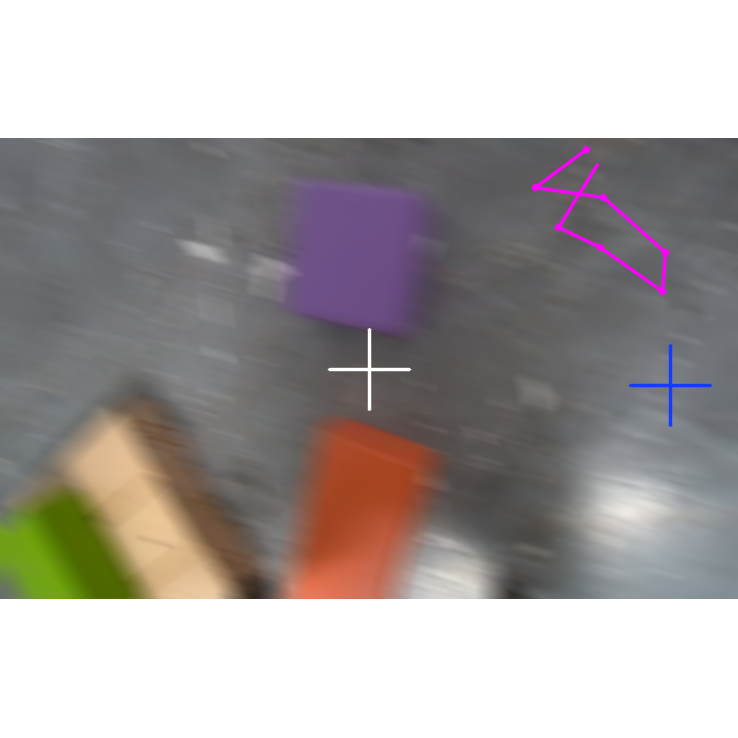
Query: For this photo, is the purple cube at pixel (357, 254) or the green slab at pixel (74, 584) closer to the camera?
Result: the purple cube
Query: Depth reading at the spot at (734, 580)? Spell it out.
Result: three inches
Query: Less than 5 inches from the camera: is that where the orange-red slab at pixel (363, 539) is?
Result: yep
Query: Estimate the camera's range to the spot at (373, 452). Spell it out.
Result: four inches
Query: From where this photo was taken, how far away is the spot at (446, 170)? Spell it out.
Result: four inches
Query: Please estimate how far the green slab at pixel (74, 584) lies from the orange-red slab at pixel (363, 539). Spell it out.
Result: four inches
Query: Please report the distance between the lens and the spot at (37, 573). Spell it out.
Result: five inches
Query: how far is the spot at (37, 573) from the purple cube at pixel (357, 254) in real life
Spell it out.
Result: six inches
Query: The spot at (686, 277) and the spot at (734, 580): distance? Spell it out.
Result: three inches
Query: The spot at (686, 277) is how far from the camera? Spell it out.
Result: three inches
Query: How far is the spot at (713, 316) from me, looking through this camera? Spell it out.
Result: three inches
